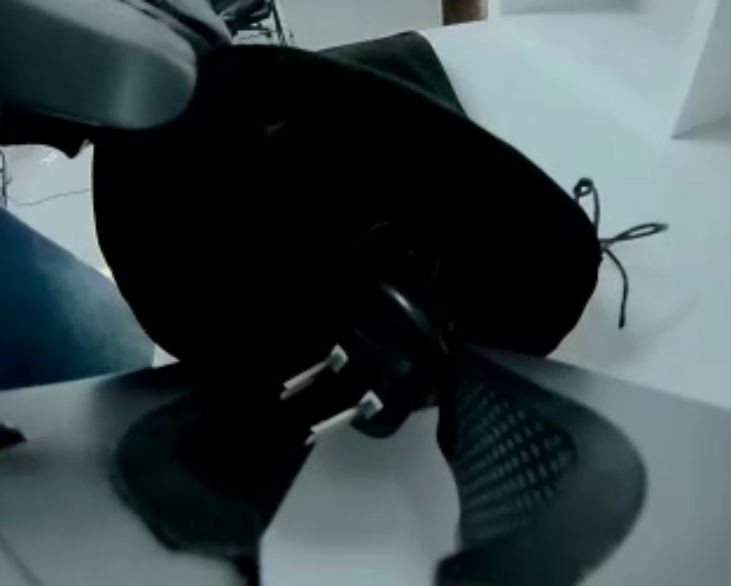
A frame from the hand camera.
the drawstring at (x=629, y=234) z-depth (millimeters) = 173
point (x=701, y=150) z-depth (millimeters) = 181
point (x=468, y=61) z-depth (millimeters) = 290
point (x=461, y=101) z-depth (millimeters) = 261
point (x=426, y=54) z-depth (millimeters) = 278
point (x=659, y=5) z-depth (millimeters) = 263
